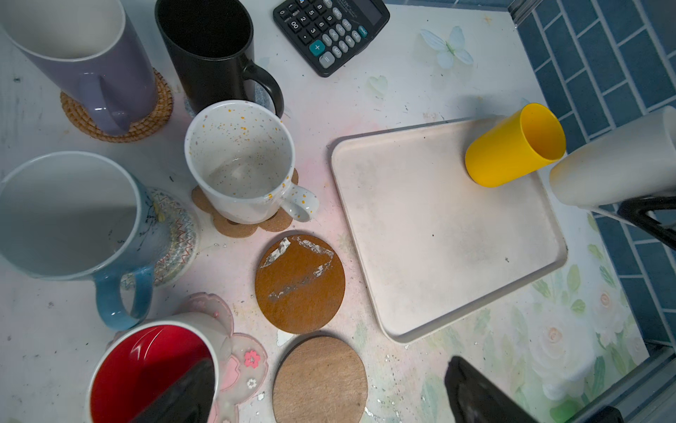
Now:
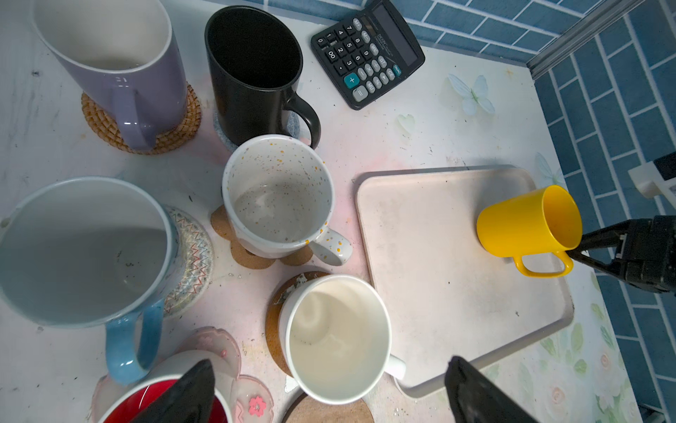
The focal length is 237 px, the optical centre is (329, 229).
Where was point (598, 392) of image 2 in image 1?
[598, 330]
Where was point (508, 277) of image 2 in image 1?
[496, 225]
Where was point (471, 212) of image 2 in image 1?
[452, 164]
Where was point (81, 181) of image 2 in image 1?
[53, 155]
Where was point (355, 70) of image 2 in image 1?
[319, 37]
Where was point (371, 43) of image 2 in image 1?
[333, 8]
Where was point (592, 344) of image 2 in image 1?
[591, 284]
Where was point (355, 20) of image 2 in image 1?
out of view
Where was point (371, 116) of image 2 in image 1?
[342, 82]
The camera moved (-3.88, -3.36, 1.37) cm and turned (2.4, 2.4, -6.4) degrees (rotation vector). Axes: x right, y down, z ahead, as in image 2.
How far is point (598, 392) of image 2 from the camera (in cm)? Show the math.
In image 1: (598, 330)
Lens distortion: small, but non-square pixels can throw off triangulation
Estimated depth ≈ 42.6 cm
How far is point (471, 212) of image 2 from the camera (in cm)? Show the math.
In image 1: (452, 164)
Lens distortion: small
Without the rotation = (452, 164) rotated by (-2.4, -2.4, 6.4) degrees = (444, 189)
Disparity in x = 444 − 471 = -27 px
Pixels from centre = 444 − 329 = 115 px
Depth = (focal length × move right − pixels from centre × move ahead) / disparity = (237 × (-3.88) − 115 × 1.37) / (-27) = (-919.56 − 157.55) / (-27) = -1077.11 / (-27) = 39.9 cm
